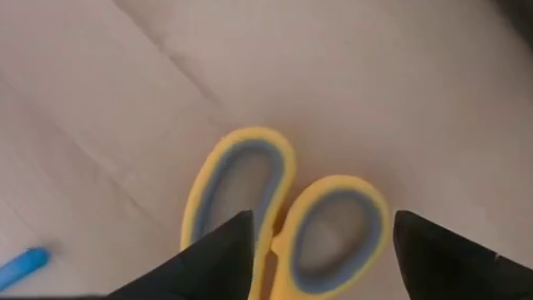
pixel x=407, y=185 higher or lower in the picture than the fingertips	higher
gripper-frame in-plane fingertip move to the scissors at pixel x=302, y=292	0.5 cm left, 4.1 cm down
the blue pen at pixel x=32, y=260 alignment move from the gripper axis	11.5 cm left, 2.4 cm down
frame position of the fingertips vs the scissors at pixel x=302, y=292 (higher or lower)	higher
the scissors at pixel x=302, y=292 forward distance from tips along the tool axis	2.3 cm
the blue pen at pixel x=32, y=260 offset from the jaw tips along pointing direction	2.1 cm
